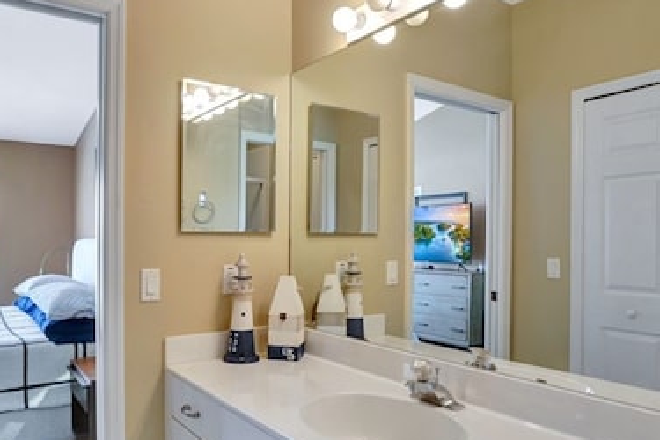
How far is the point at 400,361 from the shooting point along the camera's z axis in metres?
1.56

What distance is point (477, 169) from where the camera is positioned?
1.53m

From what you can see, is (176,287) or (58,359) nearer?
(176,287)

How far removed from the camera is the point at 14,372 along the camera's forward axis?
2489mm

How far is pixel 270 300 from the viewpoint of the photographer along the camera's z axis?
195 centimetres

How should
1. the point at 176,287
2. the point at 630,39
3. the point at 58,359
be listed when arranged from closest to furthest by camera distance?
the point at 630,39, the point at 176,287, the point at 58,359

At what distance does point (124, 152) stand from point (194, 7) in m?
0.62

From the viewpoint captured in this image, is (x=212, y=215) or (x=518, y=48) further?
(x=212, y=215)

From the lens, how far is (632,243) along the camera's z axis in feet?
3.92

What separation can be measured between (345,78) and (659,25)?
101 centimetres

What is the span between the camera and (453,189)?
61.9 inches

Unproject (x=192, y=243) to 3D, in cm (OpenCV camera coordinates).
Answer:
(-52, 9, 176)

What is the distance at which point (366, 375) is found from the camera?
162 cm

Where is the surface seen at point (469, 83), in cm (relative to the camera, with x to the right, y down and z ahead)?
(40, -40, 154)

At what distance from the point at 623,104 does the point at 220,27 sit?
1.35m

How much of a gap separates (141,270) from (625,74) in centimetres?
146

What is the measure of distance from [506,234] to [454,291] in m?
0.24

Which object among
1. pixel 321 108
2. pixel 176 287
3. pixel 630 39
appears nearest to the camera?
pixel 630 39

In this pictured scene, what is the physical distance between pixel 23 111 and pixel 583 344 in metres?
4.80

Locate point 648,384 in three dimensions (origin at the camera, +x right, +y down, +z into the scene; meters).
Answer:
(0.68, 0.36, 1.14)

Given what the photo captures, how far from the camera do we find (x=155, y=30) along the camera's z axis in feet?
5.58

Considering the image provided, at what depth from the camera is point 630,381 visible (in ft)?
3.83

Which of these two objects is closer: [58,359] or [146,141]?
[146,141]
